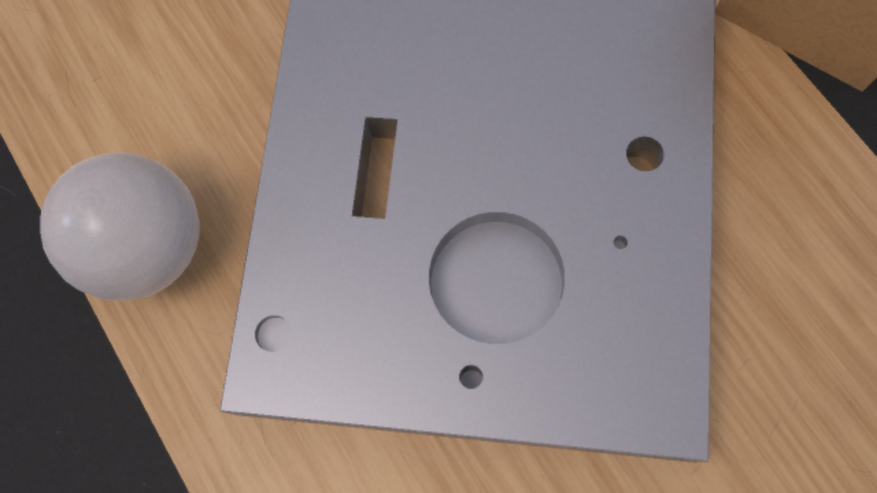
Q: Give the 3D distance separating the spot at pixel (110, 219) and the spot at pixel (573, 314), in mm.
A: 169
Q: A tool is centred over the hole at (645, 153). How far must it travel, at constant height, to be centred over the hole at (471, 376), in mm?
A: 110
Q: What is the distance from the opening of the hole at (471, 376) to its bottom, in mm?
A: 16
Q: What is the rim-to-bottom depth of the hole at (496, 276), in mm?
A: 13
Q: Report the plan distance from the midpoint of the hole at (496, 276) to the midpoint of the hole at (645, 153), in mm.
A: 76
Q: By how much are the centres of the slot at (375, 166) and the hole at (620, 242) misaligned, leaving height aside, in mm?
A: 99
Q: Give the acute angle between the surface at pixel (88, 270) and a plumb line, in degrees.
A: 39
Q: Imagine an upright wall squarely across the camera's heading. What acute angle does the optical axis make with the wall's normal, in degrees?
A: 74
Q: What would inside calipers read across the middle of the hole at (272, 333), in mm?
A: 14
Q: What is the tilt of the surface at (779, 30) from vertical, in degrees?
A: 0
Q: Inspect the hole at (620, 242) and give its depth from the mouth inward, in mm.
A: 7
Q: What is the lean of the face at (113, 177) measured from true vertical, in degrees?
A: 64
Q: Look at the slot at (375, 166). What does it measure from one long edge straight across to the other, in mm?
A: 13
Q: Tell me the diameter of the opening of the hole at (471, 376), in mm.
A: 9
